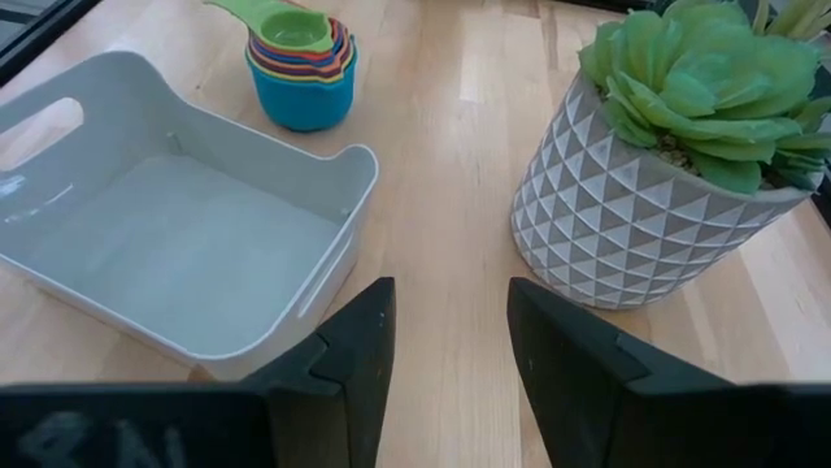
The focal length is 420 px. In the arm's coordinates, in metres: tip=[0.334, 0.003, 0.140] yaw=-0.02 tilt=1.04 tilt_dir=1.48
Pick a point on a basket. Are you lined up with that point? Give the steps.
Basket: pixel (170, 247)
Where the gripper would land if it went straight down: (402, 435)
Gap right in the image: about -0.152 m
Gap up in the image: about 0.107 m
Image right, in the arm's axes = (cos(yaw), sin(yaw)) = (cos(-0.02), sin(-0.02)) = (1.000, -0.020)
Image up, in the arm's axes = (-sin(yaw), cos(yaw)) = (0.020, 1.000)
Move = gap right * image right + gap up * image up = -0.152 * (1.000, -0.020) + 0.107 * (0.020, 1.000) = (-0.150, 0.110) m
Goal = tip + move = (0.334, 0.003) + (-0.150, 0.110) = (0.184, 0.113) m
Length of the move = sqrt((-0.150)^2 + 0.110^2) = 0.186 m
Lined up (within 0.02 m)? 0.186 >= 0.02, so no
